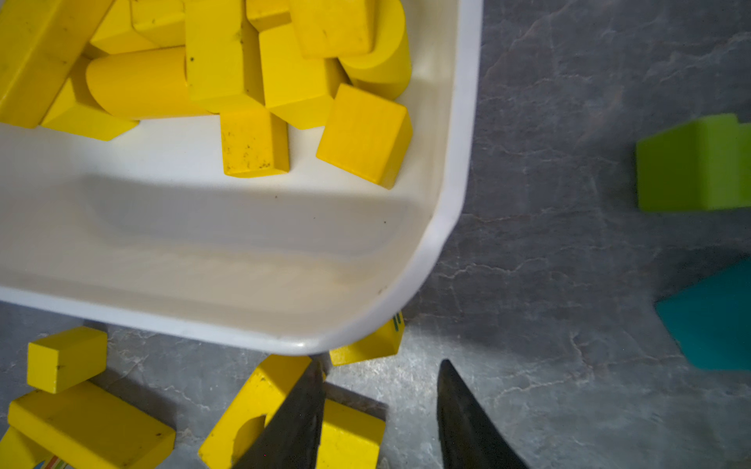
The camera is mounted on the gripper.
Query: If you sort the yellow block located at 366,137 and the green cube located at 676,178 by x ascending, which is at index 0, the green cube located at 676,178 or the yellow block located at 366,137?
Result: the yellow block
Query: As a shutter curtain closes across the frame starting from the left, which is hidden last, the green cube located at 676,178 or the yellow block located at 366,137?
Result: the green cube
